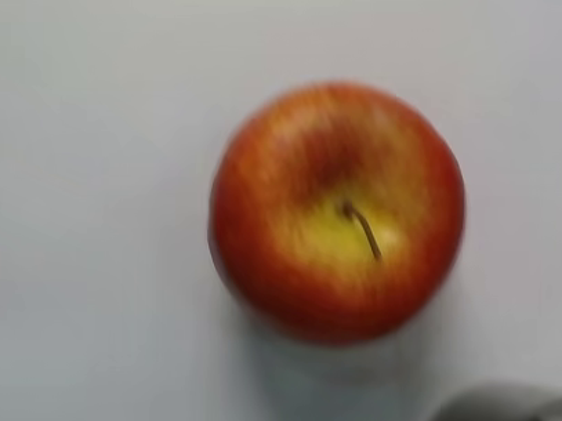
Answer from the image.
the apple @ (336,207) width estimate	7 cm
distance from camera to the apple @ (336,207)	24 cm
